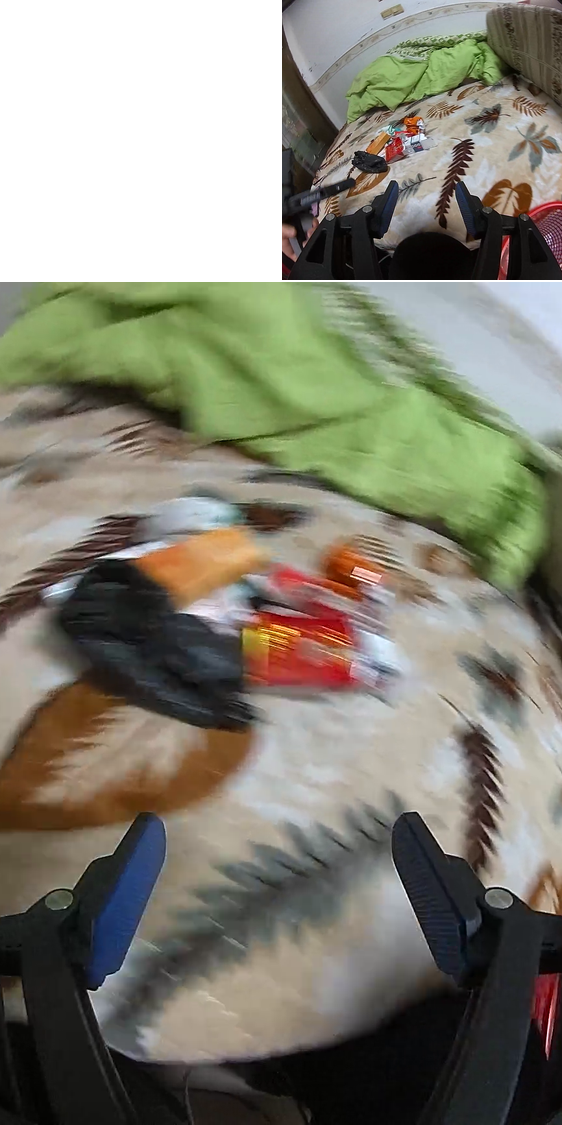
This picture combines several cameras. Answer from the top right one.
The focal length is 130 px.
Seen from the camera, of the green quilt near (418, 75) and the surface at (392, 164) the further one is the green quilt near (418, 75).
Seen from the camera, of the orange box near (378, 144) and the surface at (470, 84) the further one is the surface at (470, 84).
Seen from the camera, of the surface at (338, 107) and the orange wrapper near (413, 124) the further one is the surface at (338, 107).
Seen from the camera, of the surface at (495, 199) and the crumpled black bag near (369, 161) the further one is the crumpled black bag near (369, 161).
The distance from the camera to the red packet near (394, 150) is 389 mm.
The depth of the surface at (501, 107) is 395 mm.
